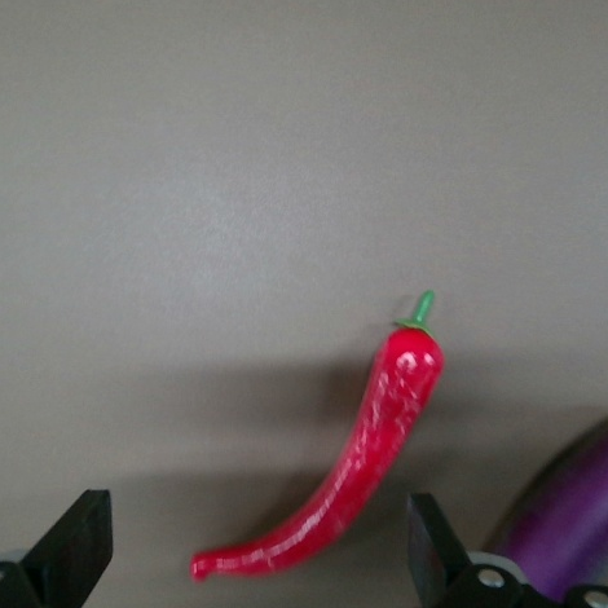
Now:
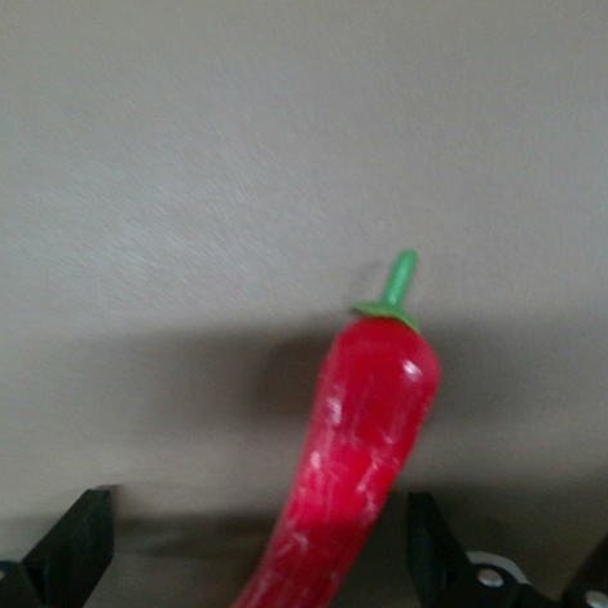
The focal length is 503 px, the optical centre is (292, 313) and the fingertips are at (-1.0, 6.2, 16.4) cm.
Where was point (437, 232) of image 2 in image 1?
[448, 279]
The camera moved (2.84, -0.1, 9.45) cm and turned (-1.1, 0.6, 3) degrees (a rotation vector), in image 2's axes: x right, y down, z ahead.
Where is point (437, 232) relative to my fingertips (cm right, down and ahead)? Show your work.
In image 1: (448, 279)
Lens distortion: small
With the camera's turn undone = (448, 279) rotated by (1.1, -0.6, -3) degrees = (440, 261)
Parallax in y = 261 − 232 = 29 px
Pixels from centre = 261 − 313 = -52 px
Depth = (focal length × move down − pixels from centre × move ahead) ÷ parallax = (503 × (-0.1) − (-52) × 9.45) ÷ 29 = (-50.3 − (-491.4)) ÷ 29 = 441.1 ÷ 29 = 15.2 cm
Right of the camera = (x − centre x) × depth ÷ focal length = (437 − 292) × 15.2 ÷ 503 = 4.4 cm
Down from the camera = (y − centre y) × depth ÷ focal length = (232 − 313) × 15.2 ÷ 503 = -2.4 cm
From the fingertips = (right, down, depth) − fingertips = (4.4, -2.4, 15.2) − (-1.0, 6.2, 16.4) = (5.4, -8.6, -1.2) cm
Would closing now pinch that exact spot? no
